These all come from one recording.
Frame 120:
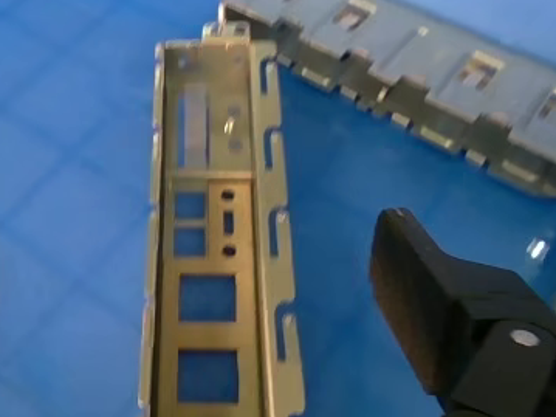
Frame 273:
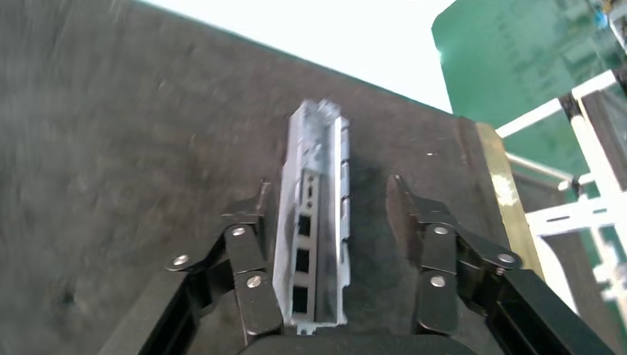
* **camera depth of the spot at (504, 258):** 10 centimeters
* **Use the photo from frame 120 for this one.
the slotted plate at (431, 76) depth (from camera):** 20 centimeters
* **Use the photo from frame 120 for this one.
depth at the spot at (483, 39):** 21 centimeters
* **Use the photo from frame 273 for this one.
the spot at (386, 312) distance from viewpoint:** 20 centimeters
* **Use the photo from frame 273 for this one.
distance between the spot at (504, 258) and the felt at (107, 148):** 16 centimeters
